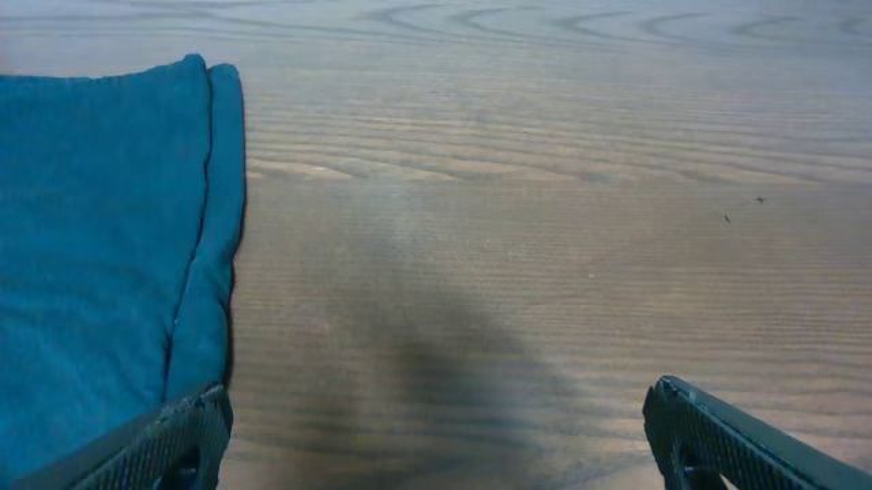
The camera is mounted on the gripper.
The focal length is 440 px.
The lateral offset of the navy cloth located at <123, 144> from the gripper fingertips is 21.9 cm to the left.
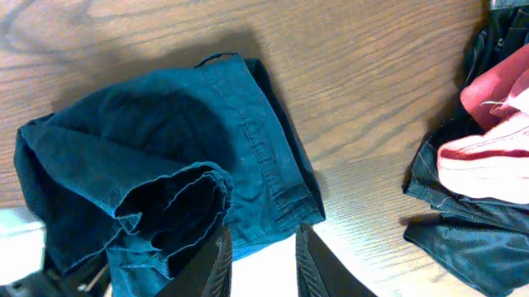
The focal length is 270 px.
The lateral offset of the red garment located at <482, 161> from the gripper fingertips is 21.0 cm to the right.
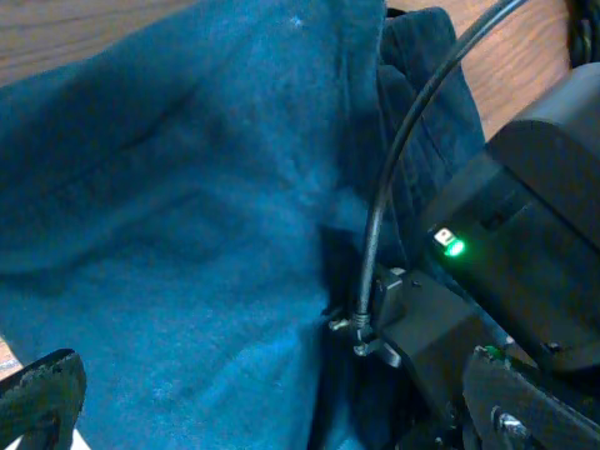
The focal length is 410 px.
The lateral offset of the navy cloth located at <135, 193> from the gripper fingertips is 6.5 cm to the left.
